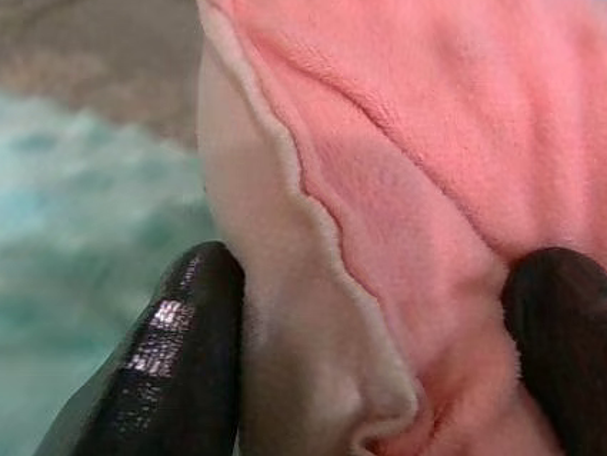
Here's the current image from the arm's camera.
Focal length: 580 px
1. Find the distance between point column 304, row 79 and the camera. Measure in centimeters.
9.1 centimeters
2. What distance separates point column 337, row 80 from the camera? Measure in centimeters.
9.0 centimeters
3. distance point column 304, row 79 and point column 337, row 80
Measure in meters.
0.005 meters
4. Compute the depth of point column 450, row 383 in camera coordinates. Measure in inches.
3.1 inches
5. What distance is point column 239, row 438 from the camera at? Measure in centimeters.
8.2 centimeters
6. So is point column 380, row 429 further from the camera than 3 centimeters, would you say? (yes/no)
yes
